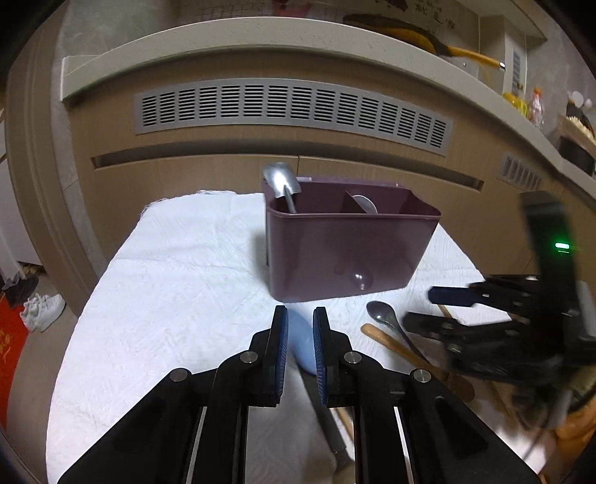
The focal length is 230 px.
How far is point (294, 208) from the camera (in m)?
0.226
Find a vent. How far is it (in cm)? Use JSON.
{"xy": [291, 106], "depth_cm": 31.1}
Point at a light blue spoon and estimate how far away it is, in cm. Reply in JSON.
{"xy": [301, 346], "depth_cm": 19.1}
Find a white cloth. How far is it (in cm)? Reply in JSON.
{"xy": [174, 283], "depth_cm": 24.1}
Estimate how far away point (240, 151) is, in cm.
36.3
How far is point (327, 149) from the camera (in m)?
0.369
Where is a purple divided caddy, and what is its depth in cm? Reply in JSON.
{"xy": [346, 249], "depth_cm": 20.8}
